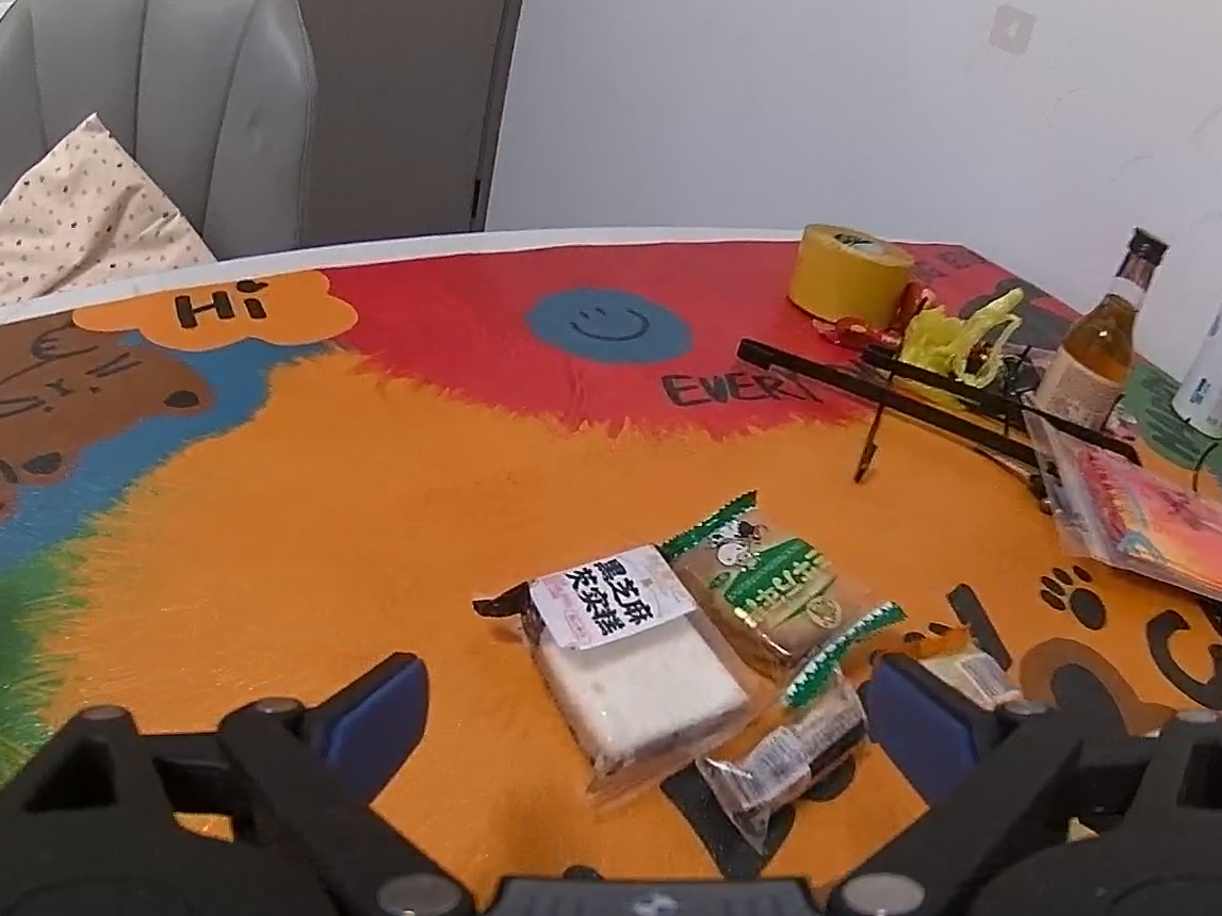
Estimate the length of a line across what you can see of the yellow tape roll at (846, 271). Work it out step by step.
True size: about 7.4 cm
Edges: (797, 261), (900, 295)
Size in the image = sqrt((900 - 797)^2 + (295 - 261)^2) = 108 px
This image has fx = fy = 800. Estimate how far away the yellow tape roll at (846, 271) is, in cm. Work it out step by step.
Distance from the camera = focal length * true size / size in the image = 800 * 7.4 / 108 = 54.8 cm
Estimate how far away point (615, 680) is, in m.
0.227
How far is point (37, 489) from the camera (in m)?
0.252
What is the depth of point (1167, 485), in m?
0.424
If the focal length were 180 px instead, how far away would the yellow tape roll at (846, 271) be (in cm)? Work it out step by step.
Distance from the camera = focal length * true size / size in the image = 180 * 7.4 / 108 = 12.3 cm
